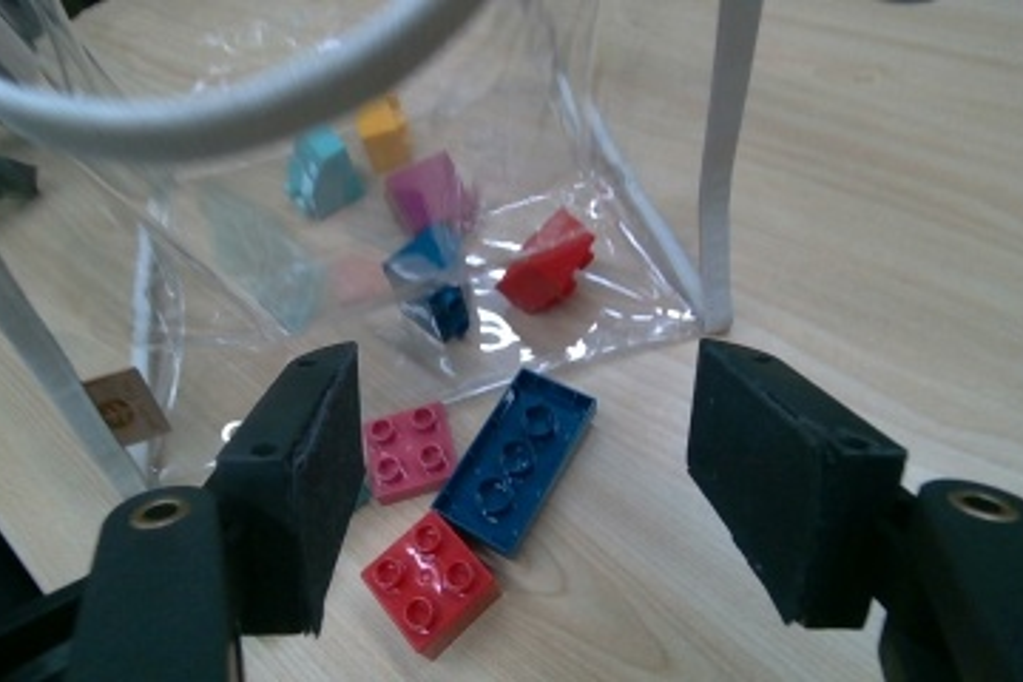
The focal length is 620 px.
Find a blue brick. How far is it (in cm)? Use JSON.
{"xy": [515, 458], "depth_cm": 22.1}
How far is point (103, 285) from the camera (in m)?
0.32
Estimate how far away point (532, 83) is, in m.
0.36
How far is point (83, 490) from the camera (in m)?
0.25
